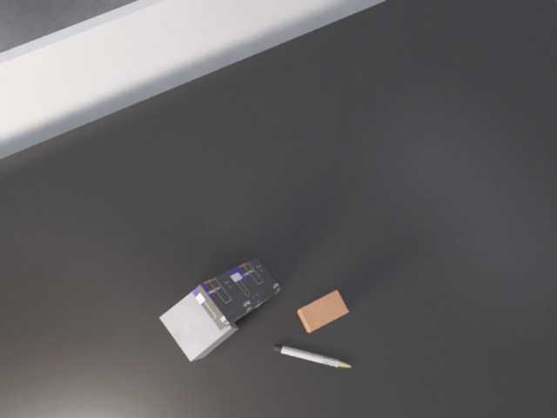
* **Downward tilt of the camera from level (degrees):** 74
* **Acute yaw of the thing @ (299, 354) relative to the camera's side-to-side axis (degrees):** 14
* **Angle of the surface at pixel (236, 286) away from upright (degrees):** 37
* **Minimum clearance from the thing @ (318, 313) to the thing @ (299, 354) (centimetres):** 3
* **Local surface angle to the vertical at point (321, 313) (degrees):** 90
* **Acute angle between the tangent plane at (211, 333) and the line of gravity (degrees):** 90
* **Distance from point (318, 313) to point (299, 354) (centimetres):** 10
